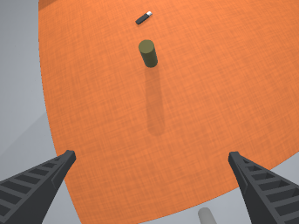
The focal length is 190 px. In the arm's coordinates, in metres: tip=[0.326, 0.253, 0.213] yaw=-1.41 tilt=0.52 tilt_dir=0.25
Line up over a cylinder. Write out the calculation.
Cylinder: pixel (148, 53)
Spot straight below the gripper: (168, 145)
Gap right in the picture: about -0.036 m
Gap up in the picture: about 0.187 m
Picture right, in the arm's axes = (cos(yaw), sin(yaw)) = (cos(-1.41), sin(-1.41)) = (0.160, -0.987)
Picture up, in the arm's axes = (-sin(yaw), cos(yaw)) = (0.987, 0.160)
Move = gap right * picture right + gap up * picture up = -0.036 * (0.160, -0.987) + 0.187 * (0.987, 0.160) = (0.179, 0.065) m
Goal = tip + move = (0.326, 0.253) + (0.179, 0.065) = (0.505, 0.318) m
Distance to move = sqrt(0.179^2 + 0.065^2) = 0.190 m
Lined up before the move (within 0.02 m)? 0.190 >= 0.02, so no
